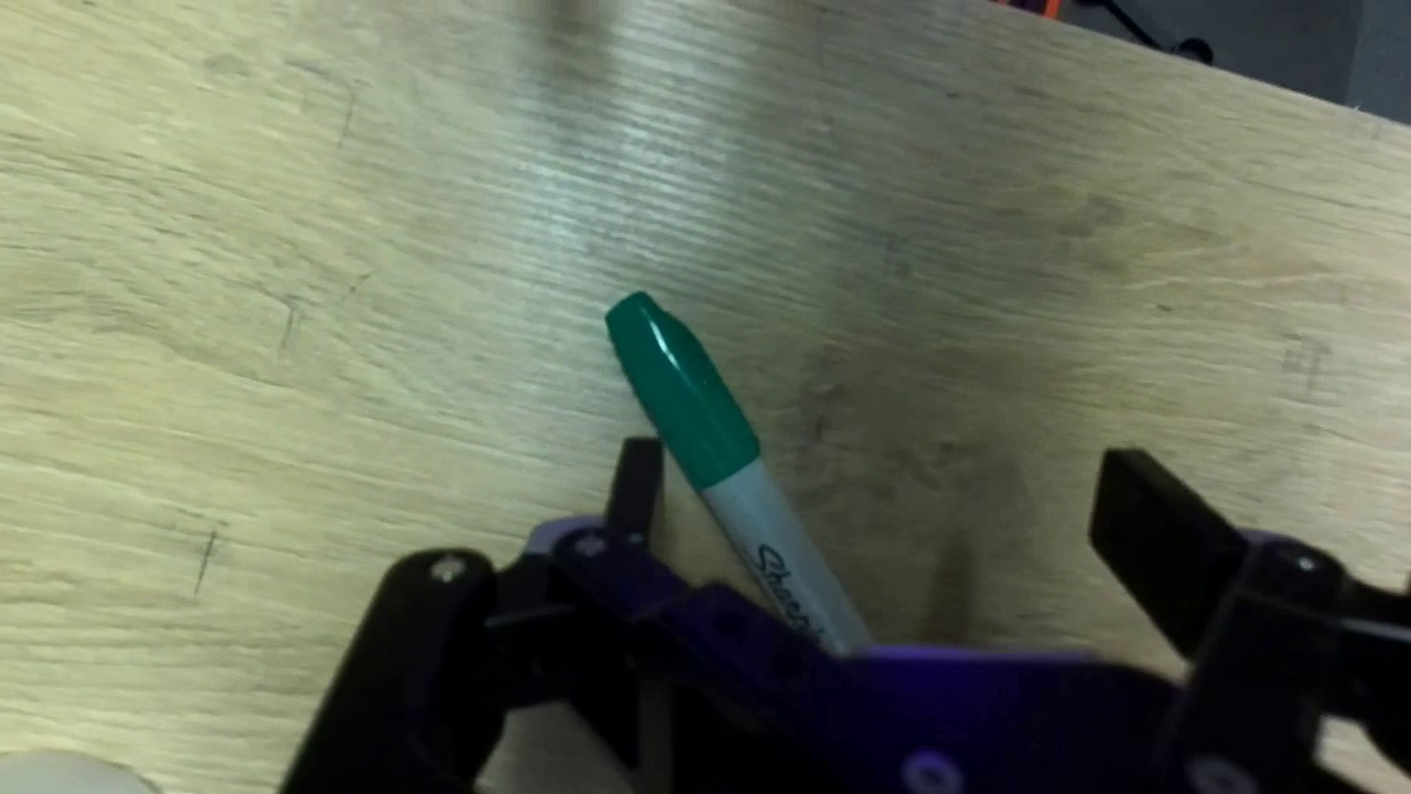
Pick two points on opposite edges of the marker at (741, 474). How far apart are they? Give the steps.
True size ≈ 1.7 cm
Opposite edges: (703, 498), (762, 462)
Apparent size = √((762 - 703)² + (498 - 462)²) = 69 px
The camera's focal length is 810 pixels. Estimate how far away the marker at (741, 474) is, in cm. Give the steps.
Depth = focal length · true size / apparent size = 810 · 1.7 / 69 = 20.0 cm
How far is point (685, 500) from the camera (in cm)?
21.9
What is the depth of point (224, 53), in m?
0.217
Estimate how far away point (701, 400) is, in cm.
20.1
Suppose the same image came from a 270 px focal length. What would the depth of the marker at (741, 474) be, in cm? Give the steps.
Depth = focal length · true size / apparent size = 270 · 1.7 / 69 = 6.7 cm
